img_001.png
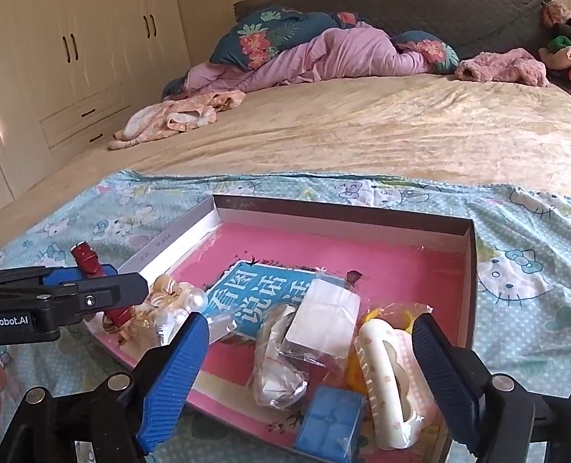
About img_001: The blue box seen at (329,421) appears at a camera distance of 144 mm.
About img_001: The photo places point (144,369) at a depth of 84 mm.
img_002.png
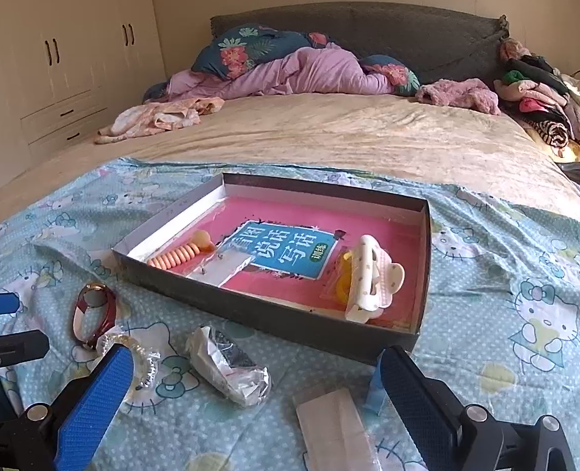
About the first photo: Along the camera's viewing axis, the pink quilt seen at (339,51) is 1253 mm out.
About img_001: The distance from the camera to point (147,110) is 1098 mm.
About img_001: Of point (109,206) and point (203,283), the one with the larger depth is point (109,206).
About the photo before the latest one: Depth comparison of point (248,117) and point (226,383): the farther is point (248,117).
